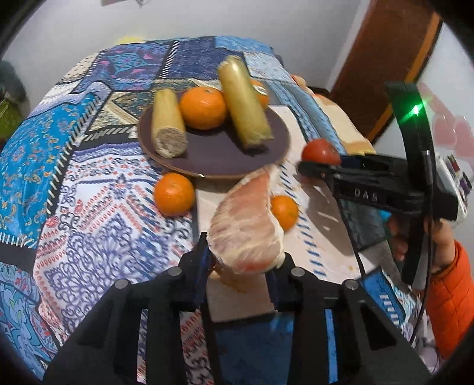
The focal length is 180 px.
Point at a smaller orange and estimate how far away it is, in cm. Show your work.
Location: (174, 194)
Edge pixels: (174, 172), (174, 216)
Size in pixels = 216 − 172 = 44 px
Physical size ≈ 3.7 cm
Distance from the camera = focal length × physical size ÷ size in pixels = 180 × 3.7 ÷ 44 = 15.1 cm
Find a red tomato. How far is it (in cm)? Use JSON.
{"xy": [320, 151], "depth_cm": 18.5}
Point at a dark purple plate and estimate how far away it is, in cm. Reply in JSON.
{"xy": [213, 160], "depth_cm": 19.1}
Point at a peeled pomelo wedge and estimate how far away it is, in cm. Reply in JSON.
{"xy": [246, 222], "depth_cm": 9.0}
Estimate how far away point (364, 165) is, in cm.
18.2
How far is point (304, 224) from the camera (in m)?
0.175
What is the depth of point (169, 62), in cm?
34.6
